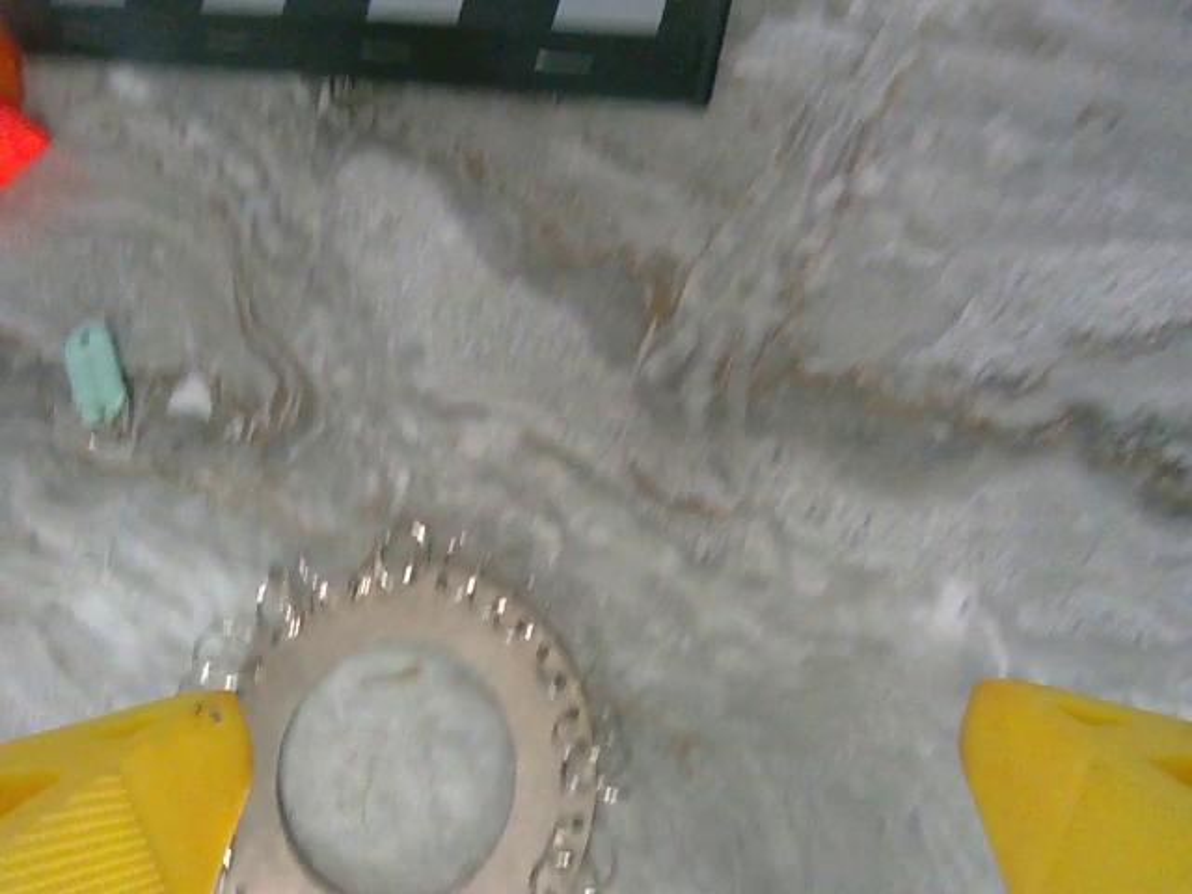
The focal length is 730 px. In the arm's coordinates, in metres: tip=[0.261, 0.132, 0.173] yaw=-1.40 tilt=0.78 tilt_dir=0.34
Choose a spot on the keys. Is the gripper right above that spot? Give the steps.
Keys: pixel (92, 369)
Spot straight below the gripper: (686, 703)
Gap right in the image: about -0.244 m
Gap up in the image: about 0.138 m
Image right, in the arm's axes = (cos(yaw), sin(yaw)) = (cos(-1.40), sin(-1.40)) = (0.170, -0.985)
Image up, in the arm's axes = (-sin(yaw), cos(yaw)) = (0.985, 0.170)
Move = gap right * image right + gap up * image up = -0.244 * (0.170, -0.985) + 0.138 * (0.985, 0.170) = (0.094, 0.264) m
Target = tip + move = (0.261, 0.132) + (0.094, 0.264) = (0.355, 0.396) m
Distance to move = sqrt(0.094^2 + 0.264^2) = 0.280 m
Lined up (within 0.02 m)? 0.280 >= 0.02, so no
